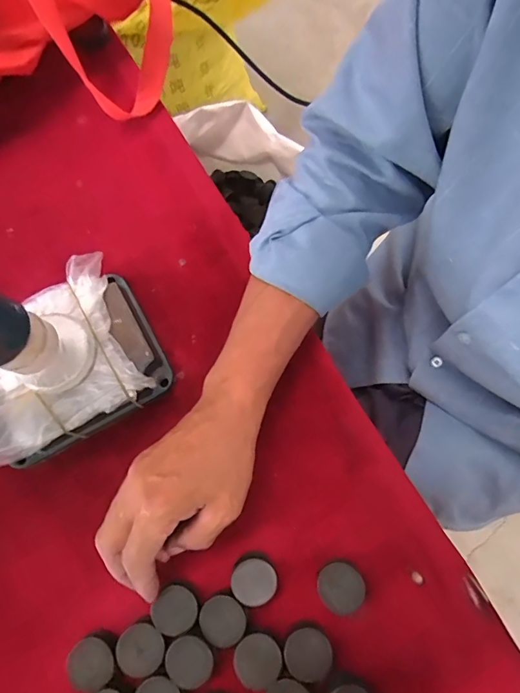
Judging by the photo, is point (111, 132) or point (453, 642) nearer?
point (453, 642)

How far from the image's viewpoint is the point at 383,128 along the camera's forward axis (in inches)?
11.03

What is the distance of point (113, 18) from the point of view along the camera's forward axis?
1.262 ft

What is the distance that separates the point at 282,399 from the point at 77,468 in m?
0.178

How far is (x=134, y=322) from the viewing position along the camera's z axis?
0.337 m

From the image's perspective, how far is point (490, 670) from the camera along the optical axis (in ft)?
0.970

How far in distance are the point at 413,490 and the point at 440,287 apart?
0.174m

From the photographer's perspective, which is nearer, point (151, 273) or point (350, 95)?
point (350, 95)

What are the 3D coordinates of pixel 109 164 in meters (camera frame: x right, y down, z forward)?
(-0.144, -0.174, 0.397)

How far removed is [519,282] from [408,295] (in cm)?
15.1

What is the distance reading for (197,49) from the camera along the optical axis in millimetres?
940

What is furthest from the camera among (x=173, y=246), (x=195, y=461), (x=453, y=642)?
(x=173, y=246)

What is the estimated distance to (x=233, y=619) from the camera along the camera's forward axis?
0.978ft

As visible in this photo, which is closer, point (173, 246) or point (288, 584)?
point (288, 584)

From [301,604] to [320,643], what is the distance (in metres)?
0.027

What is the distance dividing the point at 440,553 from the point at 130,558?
0.232 metres

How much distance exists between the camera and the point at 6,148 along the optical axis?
404 mm

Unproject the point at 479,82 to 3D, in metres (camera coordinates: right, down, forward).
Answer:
(0.121, -0.145, 0.229)

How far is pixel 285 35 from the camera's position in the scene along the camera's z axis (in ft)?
4.759

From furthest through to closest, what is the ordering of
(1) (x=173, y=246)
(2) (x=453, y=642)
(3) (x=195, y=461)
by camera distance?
1. (1) (x=173, y=246)
2. (2) (x=453, y=642)
3. (3) (x=195, y=461)

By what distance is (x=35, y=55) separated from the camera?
0.374m

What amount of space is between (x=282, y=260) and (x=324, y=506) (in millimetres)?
196

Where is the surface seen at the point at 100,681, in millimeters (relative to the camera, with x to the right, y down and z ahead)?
(-111, 232, 289)
